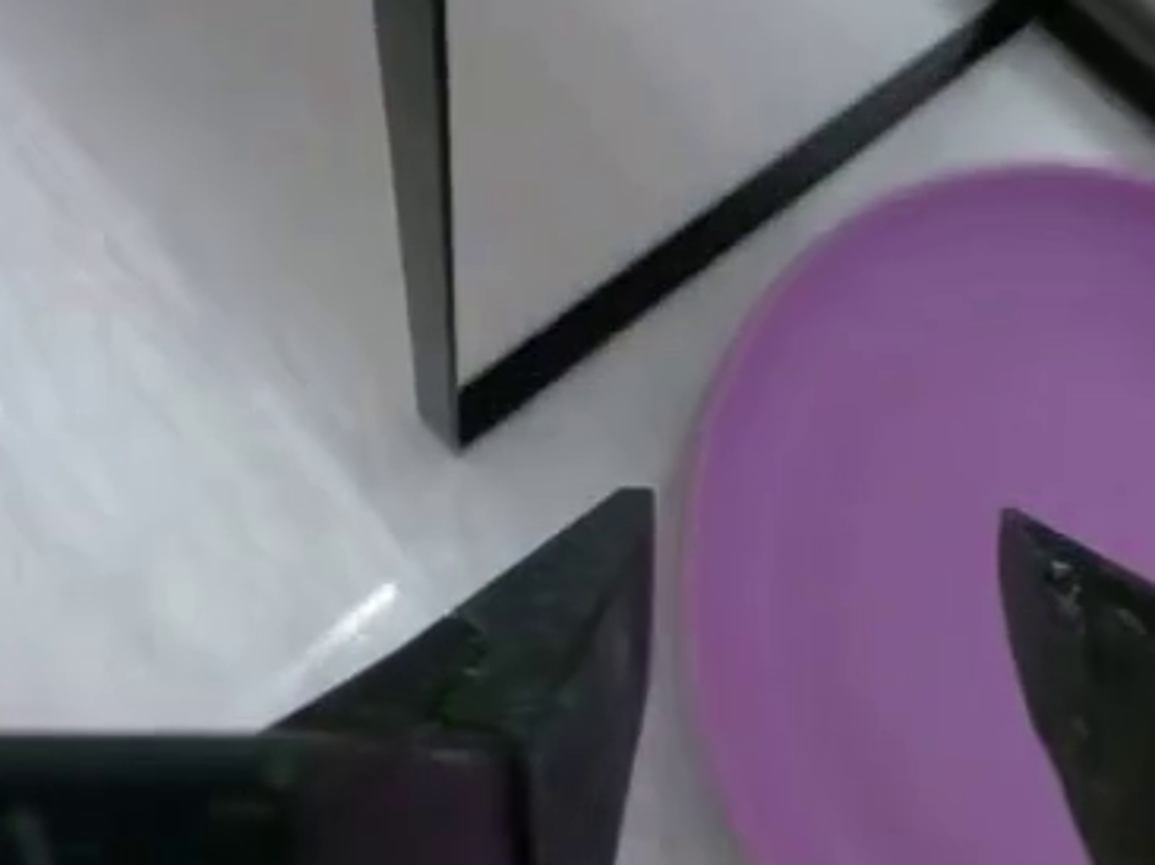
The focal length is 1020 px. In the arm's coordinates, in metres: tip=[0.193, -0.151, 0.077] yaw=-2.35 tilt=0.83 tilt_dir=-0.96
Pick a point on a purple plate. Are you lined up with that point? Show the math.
Purple plate: pixel (1065, 345)
Going straight down, the gripper lands at: (683, 648)
Gap right in the picture ≈ 0.087 m
Gap up in the picture ≈ 0.071 m
Picture right, in the arm's axes = (cos(yaw), sin(yaw)) = (cos(-2.35), sin(-2.35)) = (-0.703, -0.711)
Picture up, in the arm's axes = (-sin(yaw), cos(yaw)) = (0.711, -0.703)
Move = gap right × picture right + gap up × picture up = 0.087 × (-0.703, -0.711) + 0.071 × (0.711, -0.703) = (-0.011, -0.112) m
New position = tip + move = (0.193, -0.151) + (-0.011, -0.112) = (0.182, -0.263) m
Distance to move = √((-0.011)² + (-0.112)²) = 0.113 m
Lined up (within 0.02 m)? 0.113 ≥ 0.02, so no
